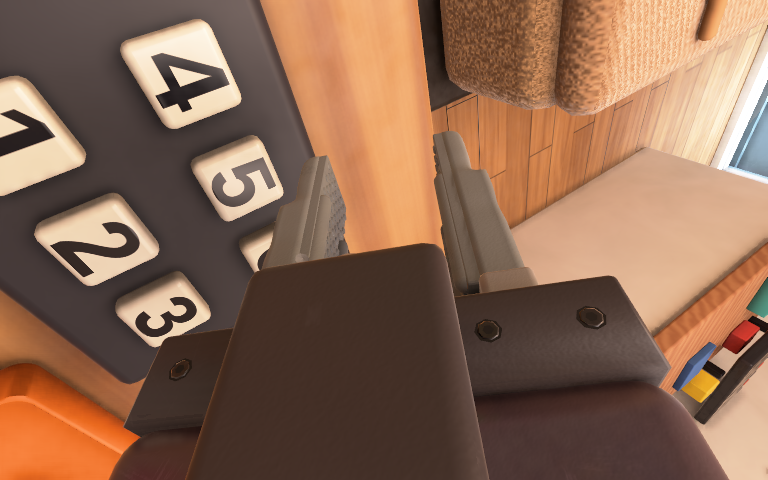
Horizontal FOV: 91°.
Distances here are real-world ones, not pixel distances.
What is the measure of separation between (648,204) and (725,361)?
1.128 m

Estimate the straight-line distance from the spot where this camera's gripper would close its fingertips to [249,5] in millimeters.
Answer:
91

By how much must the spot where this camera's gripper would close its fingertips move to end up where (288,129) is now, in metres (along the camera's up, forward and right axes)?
(0.029, 0.035, -0.049)

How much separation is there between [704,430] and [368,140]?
2.426m

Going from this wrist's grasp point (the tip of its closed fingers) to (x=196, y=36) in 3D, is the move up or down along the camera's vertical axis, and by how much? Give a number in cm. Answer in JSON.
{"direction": "up", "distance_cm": 5.0}

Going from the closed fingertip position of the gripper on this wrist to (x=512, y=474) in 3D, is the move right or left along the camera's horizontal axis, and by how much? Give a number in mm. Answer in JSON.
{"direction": "right", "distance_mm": 17}

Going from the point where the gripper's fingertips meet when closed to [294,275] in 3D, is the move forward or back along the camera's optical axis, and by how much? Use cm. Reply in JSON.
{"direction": "back", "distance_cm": 9.9}

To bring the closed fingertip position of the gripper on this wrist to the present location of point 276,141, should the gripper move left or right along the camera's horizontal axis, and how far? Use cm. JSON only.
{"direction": "left", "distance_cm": 5.5}

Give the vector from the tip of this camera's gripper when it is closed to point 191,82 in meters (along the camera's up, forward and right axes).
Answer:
(0.035, -0.006, -0.078)

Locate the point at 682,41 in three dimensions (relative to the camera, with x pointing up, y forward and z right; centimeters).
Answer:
(36.1, 68.4, 54.3)

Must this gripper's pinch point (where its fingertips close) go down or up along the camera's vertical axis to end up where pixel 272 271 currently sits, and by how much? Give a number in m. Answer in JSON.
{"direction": "down", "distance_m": 0.032}

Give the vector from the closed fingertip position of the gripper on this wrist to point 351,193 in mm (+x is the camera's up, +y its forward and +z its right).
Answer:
(6, 114, -24)

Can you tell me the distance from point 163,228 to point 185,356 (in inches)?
5.05

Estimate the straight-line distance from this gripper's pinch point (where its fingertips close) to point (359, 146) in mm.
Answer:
106

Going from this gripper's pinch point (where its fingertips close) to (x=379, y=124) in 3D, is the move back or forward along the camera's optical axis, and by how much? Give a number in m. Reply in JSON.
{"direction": "forward", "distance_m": 0.098}

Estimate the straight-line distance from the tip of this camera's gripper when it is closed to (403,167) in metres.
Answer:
0.130

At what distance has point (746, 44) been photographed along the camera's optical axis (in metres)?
2.014

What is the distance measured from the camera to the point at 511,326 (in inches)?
2.66

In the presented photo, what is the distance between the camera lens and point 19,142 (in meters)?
0.133

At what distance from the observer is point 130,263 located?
0.567 ft
